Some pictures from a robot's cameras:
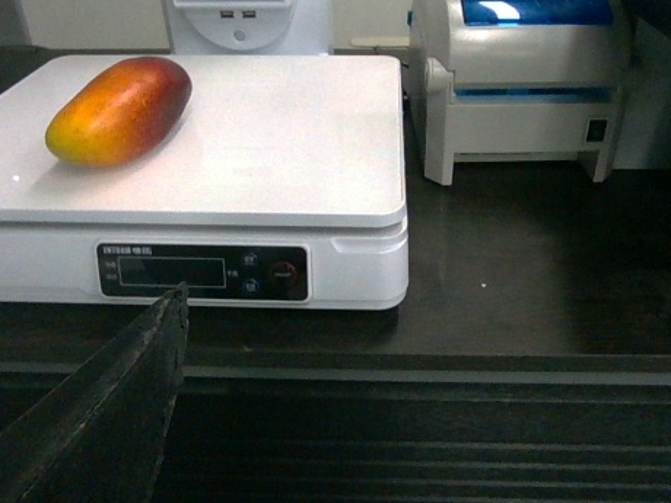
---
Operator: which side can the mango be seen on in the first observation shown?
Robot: left
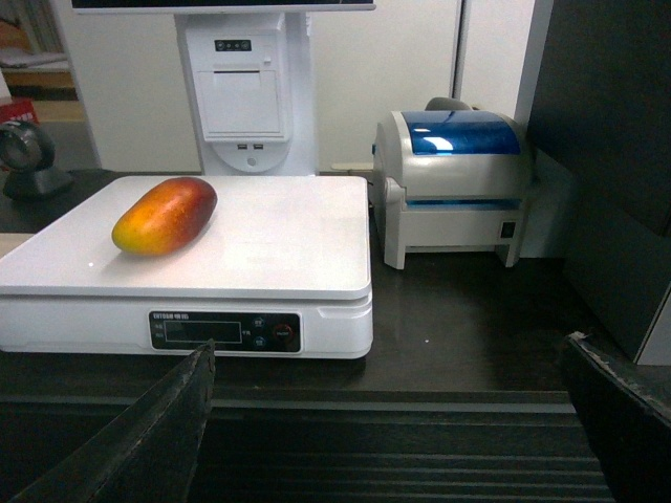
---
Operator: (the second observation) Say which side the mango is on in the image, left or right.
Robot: left
